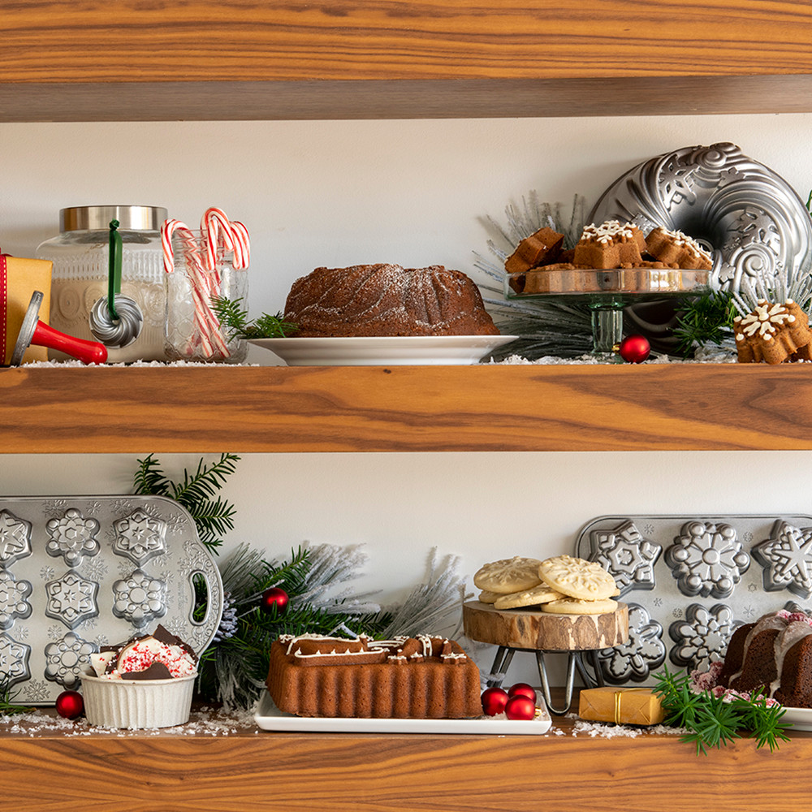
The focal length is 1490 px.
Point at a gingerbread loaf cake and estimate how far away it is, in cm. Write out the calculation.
Position in the image: (373, 677)
Endpoints: (268, 672), (479, 684)
Span in pixels = √((479 − 268)² + (684 − 672)²) = 211 px
Real span ≈ 24.2 cm
Depth = focal length × real span / span in pixels = 1490 × 24.2 / 211 = 170.9 cm
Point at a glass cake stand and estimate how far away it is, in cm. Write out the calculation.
Position in the image: (603, 292)
Endpoints: (506, 295), (706, 284)
Span in pixels = √((706 − 506)² + (295 − 284)²) = 200 px
Real span ≈ 23.4 cm
Depth = focal length × real span / span in pixels = 1490 × 23.4 / 200 = 174.3 cm
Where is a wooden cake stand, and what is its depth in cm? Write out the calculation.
Position in the image: (546, 640)
Endpoints: (465, 630), (624, 641)
Span in pixels = √((624 − 465)² + (641 − 630)²) = 159 px
Real span ≈ 18.8 cm
Depth = focal length × real span / span in pixels = 1490 × 18.8 / 159 = 176.2 cm
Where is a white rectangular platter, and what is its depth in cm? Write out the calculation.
Position in the image: (398, 725)
Endpoints: (254, 720), (549, 727)
Span in pixels = √((549 − 254)² + (727 − 720)²) = 295 px
Real span ≈ 33.4 cm
Depth = focal length × real span / span in pixels = 1490 × 33.4 / 295 = 168.7 cm
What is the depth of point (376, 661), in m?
1.73
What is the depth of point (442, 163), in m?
1.98
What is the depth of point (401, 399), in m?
1.68
